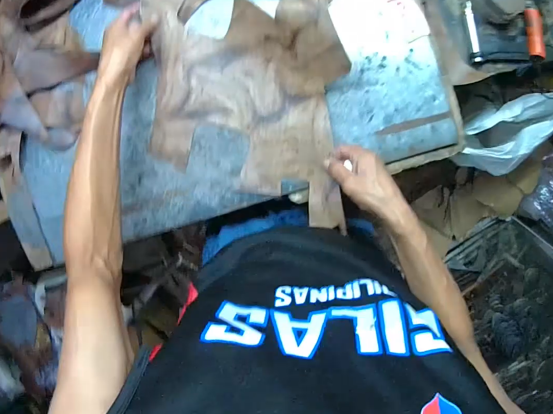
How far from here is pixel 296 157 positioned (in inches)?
18.58

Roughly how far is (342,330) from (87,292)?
9.68 inches

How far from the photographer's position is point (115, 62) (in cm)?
33.3

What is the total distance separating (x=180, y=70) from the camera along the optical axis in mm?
439

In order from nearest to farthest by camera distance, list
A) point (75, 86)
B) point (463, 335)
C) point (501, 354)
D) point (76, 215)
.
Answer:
point (76, 215) → point (463, 335) → point (75, 86) → point (501, 354)

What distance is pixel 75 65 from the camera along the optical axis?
1.387 feet

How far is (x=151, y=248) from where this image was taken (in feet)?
4.22

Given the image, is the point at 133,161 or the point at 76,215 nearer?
the point at 76,215

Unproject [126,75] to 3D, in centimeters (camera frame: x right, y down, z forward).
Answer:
(-19.2, -17.2, 35.9)

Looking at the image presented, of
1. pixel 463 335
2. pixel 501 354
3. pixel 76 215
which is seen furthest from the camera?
pixel 501 354

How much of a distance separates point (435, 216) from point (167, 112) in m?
1.38

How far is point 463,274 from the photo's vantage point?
1545 millimetres

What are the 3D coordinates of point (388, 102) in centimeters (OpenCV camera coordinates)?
(17.4, -16.0, 45.5)

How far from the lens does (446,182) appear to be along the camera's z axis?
1397mm

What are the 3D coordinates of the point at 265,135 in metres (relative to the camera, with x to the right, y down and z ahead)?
(-0.016, -0.106, 0.470)

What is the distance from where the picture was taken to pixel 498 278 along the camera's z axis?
1.41m

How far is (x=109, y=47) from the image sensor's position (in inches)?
13.03

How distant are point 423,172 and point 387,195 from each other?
1.15 metres

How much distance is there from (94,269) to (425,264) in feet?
1.29

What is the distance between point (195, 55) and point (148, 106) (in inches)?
4.29

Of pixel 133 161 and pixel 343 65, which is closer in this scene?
pixel 343 65

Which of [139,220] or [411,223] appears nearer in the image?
[411,223]

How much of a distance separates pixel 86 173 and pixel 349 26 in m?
0.43
